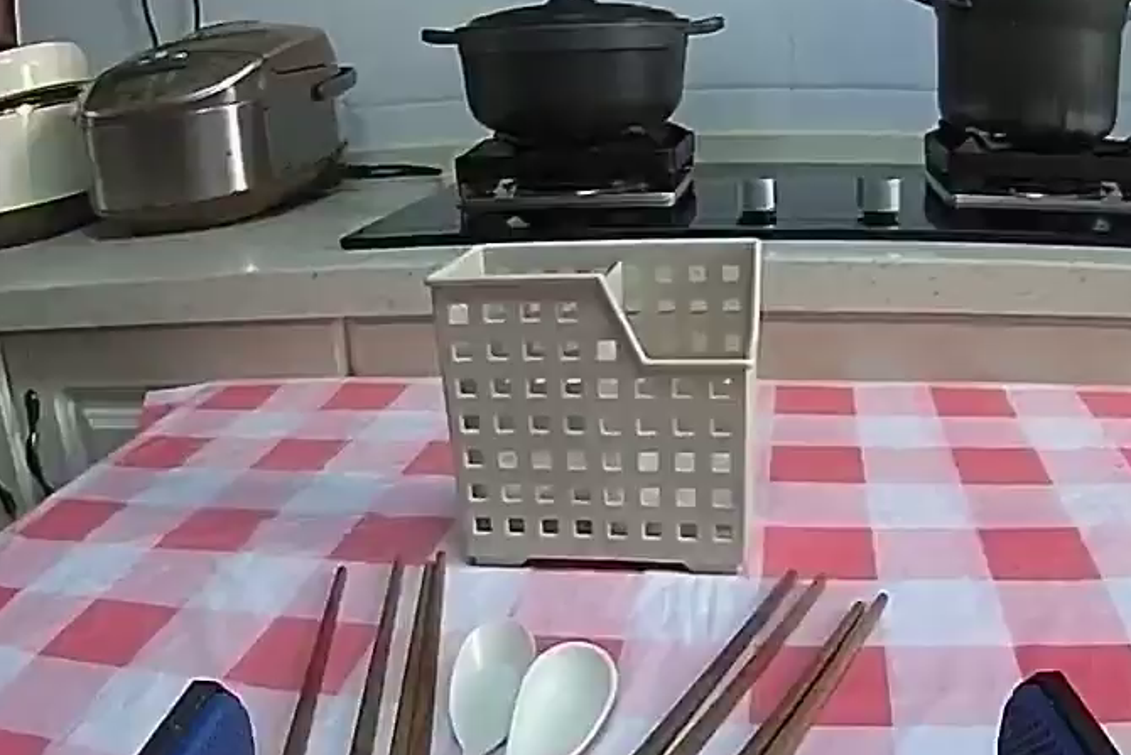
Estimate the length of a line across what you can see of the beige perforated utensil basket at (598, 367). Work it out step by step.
Actual span ≈ 14.4 cm
Edge pixels: (446, 399), (755, 407)
Span in the image = √((755 - 446)² + (407 - 399)²) = 309 px
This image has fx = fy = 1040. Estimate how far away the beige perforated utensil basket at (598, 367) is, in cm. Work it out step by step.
Depth = focal length · actual span / span in the image = 1040 · 14.4 / 309 = 48.5 cm
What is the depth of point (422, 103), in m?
1.331
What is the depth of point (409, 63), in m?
1.313
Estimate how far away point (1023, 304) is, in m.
0.714
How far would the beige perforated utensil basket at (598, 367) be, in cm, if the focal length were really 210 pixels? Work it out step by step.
Depth = focal length · actual span / span in the image = 210 · 14.4 / 309 = 9.8 cm
